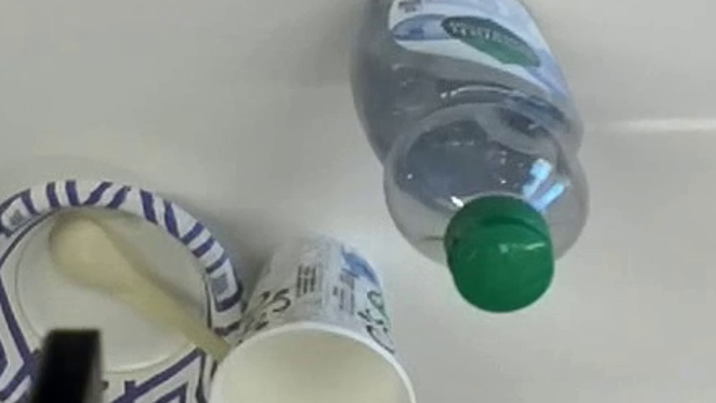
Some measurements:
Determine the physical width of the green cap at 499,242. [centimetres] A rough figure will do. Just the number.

3

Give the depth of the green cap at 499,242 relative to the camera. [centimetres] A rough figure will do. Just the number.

36

